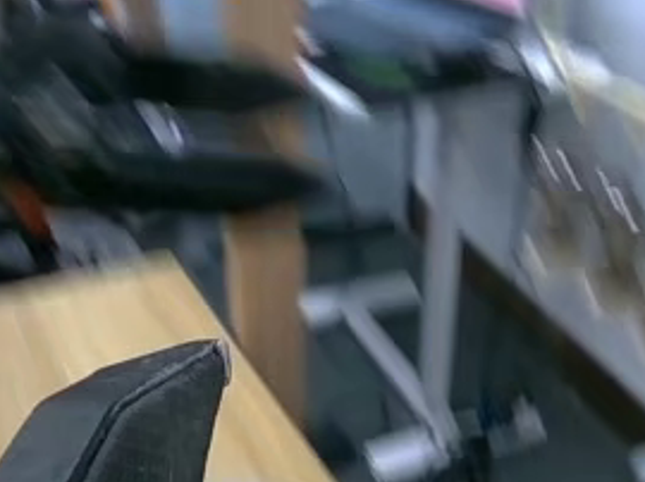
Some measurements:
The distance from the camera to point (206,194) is 11.2 inches.
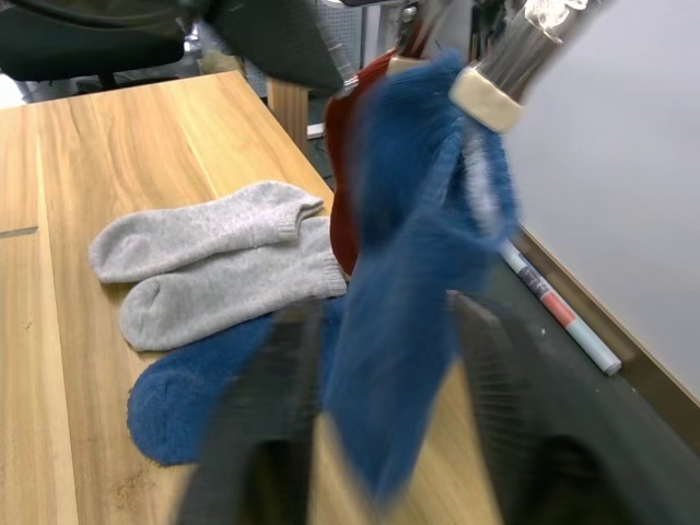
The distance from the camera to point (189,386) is 10.2 inches.
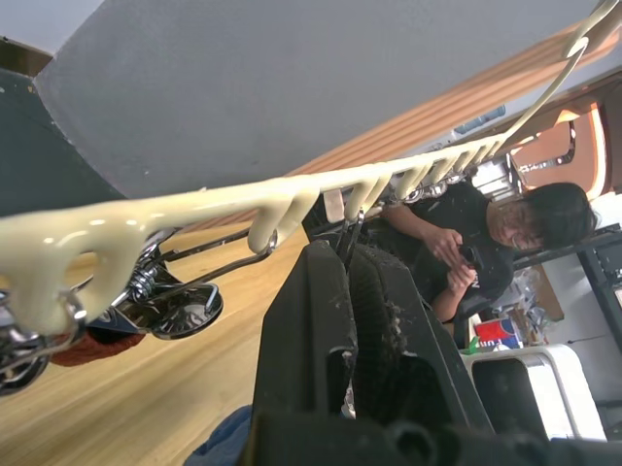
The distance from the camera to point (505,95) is 16.7 inches.
